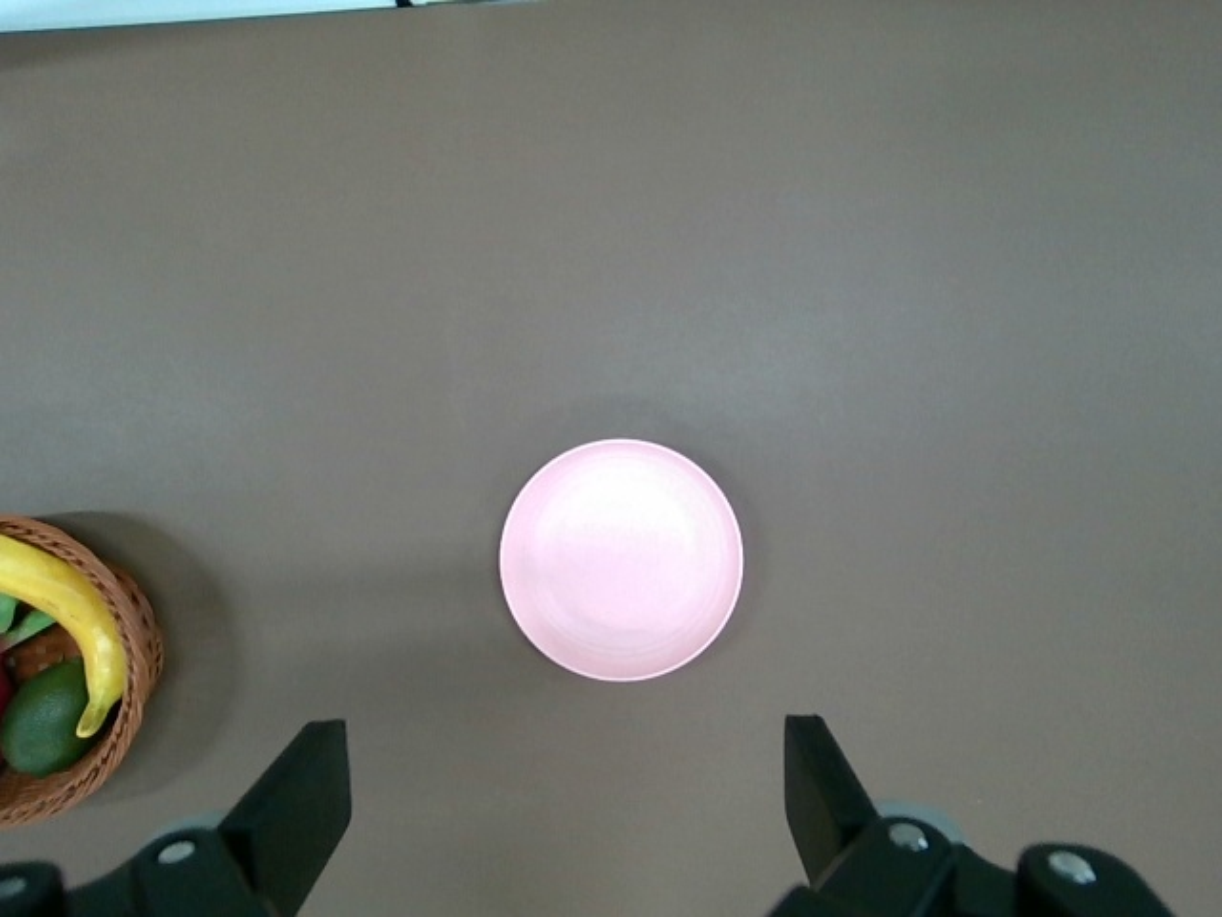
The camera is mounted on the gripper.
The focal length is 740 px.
Query: How wide is the pink plate at 621,558 from the gripper's point of view? Roughly is fine.
Result: My estimate is 8 inches.
Query: Now find how far the banana at 100,652 is from the pink plate at 621,558. Roughly is fine.
Result: About 16 inches.
